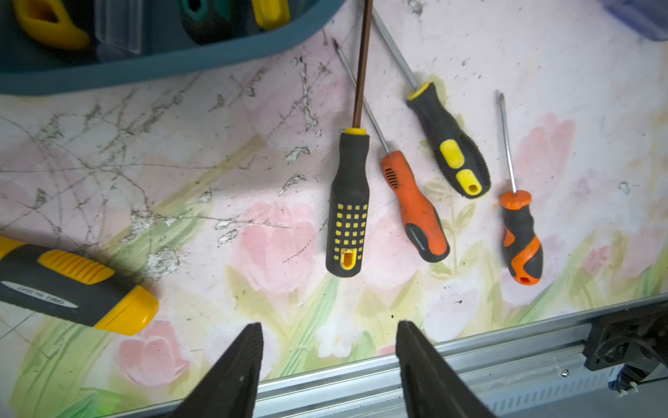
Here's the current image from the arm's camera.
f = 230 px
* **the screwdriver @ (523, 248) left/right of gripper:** Right
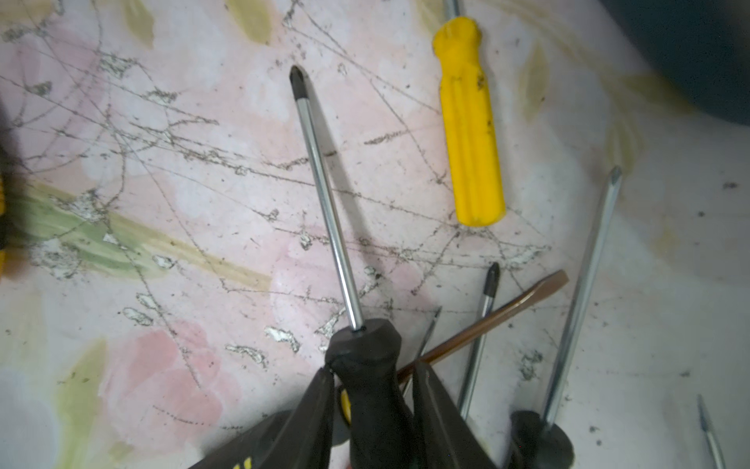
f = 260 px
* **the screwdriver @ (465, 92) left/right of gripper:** Right
